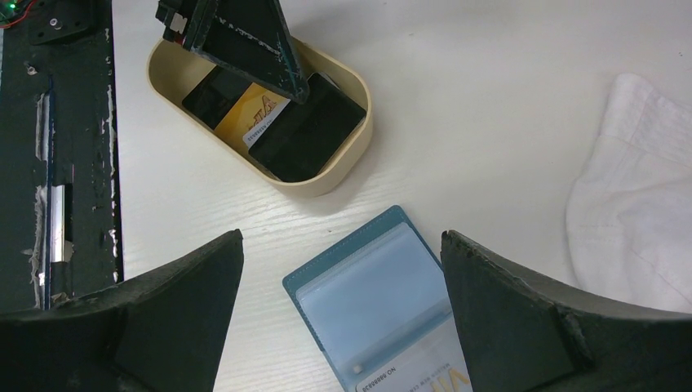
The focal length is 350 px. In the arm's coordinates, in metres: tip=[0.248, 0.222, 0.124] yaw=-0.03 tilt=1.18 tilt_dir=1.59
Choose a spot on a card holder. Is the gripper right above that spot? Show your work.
Card holder: at (368, 290)
Where the gripper would land: (358, 263)
Gap right in the image ≈ 0.007 m
Gap up in the image ≈ -0.019 m
Image right, in the arm's axes = (cos(yaw), sin(yaw)) = (cos(-0.03), sin(-0.03)) = (1.000, -0.030)
Image up, in the arm's axes = (-sin(yaw), cos(yaw)) = (0.030, 1.000)
Move = gap right × image right + gap up × image up = 0.007 × (1.000, -0.030) + (-0.019) × (0.030, 1.000) = (0.006, -0.019) m
Target = tip + move = (0.248, 0.222) + (0.006, -0.019) = (0.254, 0.203) m
Length of the move = √(0.006² + (-0.019)²) = 0.01992 m
Lined up (within 0.02 m)? 0.01992 < 0.02, so yes
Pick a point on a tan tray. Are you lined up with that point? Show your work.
Tan tray: at (179, 69)
Where the gripper would land: (358, 263)
Gap right in the image ≈ -0.157 m
Gap up in the image ≈ 0.169 m
Image right, in the arm's axes = (cos(yaw), sin(yaw)) = (cos(-0.03), sin(-0.03)) = (1.000, -0.030)
Image up, in the arm's axes = (-sin(yaw), cos(yaw)) = (0.030, 1.000)
Move = gap right × image right + gap up × image up = -0.157 × (1.000, -0.030) + 0.169 × (0.030, 1.000) = (-0.152, 0.174) m
Target = tip + move = (0.248, 0.222) + (-0.152, 0.174) = (0.096, 0.396) m
Length of the move = √((-0.152)² + 0.174²) = 0.231 m
Lined up (within 0.02 m)? 0.231 ≥ 0.02, so no
